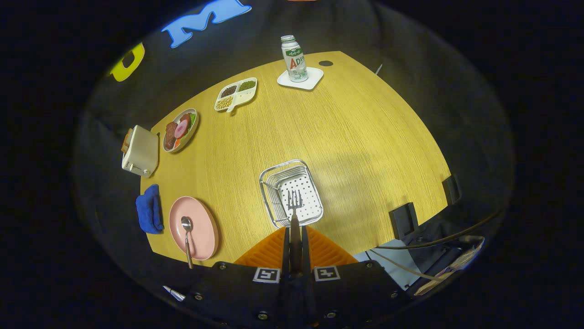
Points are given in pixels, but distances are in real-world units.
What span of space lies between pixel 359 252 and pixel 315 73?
0.610 m

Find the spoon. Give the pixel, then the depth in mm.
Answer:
(187, 237), 302 mm

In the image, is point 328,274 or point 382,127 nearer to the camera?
point 328,274

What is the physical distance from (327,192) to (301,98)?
31.4 centimetres

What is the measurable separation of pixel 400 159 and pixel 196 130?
638 mm

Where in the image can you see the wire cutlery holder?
(292,192)

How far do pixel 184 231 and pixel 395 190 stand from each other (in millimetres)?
561

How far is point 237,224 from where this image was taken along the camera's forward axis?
11.75 inches

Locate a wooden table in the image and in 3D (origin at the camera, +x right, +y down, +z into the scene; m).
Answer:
(365, 137), at (0.166, -0.090, 0.322)

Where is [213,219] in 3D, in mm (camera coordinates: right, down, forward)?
(-202, 137, 310)

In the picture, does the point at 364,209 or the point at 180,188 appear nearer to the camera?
the point at 364,209

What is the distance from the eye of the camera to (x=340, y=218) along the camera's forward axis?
0.269 m

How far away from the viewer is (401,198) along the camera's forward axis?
10.15 inches

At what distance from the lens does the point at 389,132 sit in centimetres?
31.6

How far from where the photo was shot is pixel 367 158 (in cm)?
30.3

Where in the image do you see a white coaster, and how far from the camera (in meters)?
[313, 79], 0.409 meters

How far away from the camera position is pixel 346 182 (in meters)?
0.293

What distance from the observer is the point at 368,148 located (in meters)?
0.311

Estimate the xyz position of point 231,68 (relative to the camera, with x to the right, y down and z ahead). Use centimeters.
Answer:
(-29.9, -53.8, 48.5)

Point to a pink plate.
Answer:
(203, 226)

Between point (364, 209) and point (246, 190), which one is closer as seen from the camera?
point (364, 209)

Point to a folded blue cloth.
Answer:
(149, 209)

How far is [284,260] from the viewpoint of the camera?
8.2 centimetres
